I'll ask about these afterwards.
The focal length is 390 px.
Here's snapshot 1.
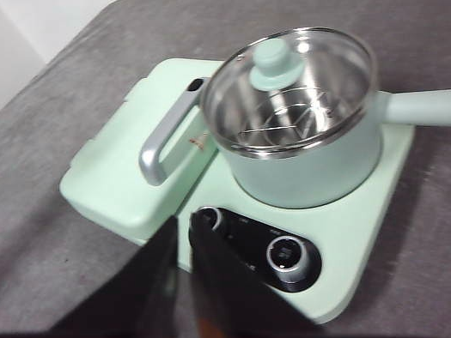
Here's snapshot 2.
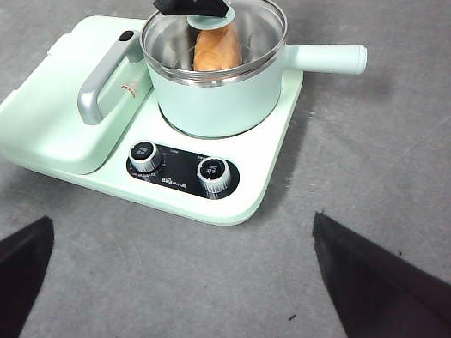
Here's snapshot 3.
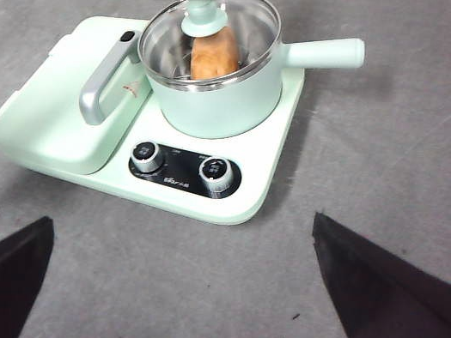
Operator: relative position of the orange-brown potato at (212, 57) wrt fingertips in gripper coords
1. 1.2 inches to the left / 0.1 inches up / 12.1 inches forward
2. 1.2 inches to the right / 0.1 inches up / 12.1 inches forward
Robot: 2. 1.2 inches to the right / 0.1 inches up / 12.1 inches forward
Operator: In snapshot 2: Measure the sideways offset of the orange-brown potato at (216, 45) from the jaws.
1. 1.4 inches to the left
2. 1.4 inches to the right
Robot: 2. 1.4 inches to the right
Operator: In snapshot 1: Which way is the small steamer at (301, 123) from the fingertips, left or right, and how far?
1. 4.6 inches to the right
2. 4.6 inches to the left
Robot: 1. 4.6 inches to the right
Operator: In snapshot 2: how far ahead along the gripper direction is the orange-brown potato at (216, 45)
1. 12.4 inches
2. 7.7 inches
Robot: 1. 12.4 inches
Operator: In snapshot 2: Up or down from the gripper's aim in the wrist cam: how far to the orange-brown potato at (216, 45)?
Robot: 0.5 inches up
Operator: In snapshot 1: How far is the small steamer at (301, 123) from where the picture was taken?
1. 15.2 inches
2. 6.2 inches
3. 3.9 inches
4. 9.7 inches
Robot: 1. 15.2 inches
